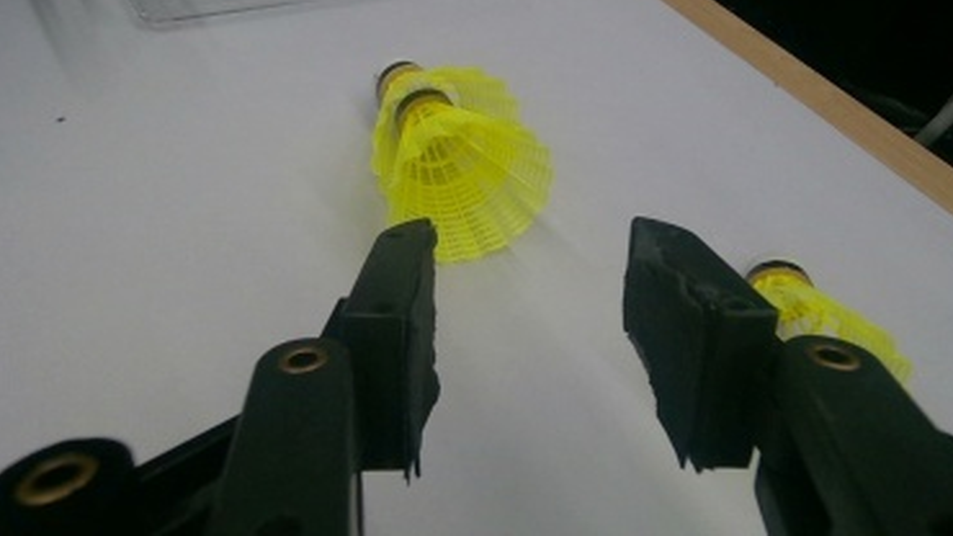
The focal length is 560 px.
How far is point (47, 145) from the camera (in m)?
0.222
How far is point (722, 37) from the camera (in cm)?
43.6
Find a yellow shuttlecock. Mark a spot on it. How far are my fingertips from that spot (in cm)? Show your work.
Where the fingertips would meet: at (527, 259), depth ≈ 11.2 cm
Yellow shuttlecock: at (462, 168), depth ≈ 24.4 cm
Ahead = object depth − fingertip depth = 24.4 − 11.2 = 13.2 cm
Right of the fingertips ≈ -1.8 cm
Down from the fingertips ≈ -3.2 cm
Straight-line distance = √(ahead² + right² + down²) = √(13.2² + (-1.8)² + (-3.2)²) = 13.7 cm
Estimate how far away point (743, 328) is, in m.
0.070
